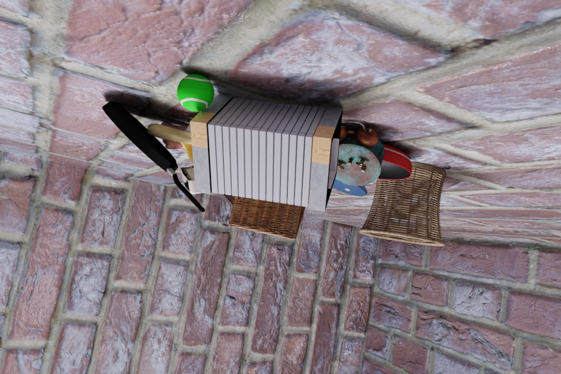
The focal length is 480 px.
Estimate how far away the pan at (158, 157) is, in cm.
113.0
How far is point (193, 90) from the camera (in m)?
0.81
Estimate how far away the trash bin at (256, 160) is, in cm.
89.0
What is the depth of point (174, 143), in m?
1.22
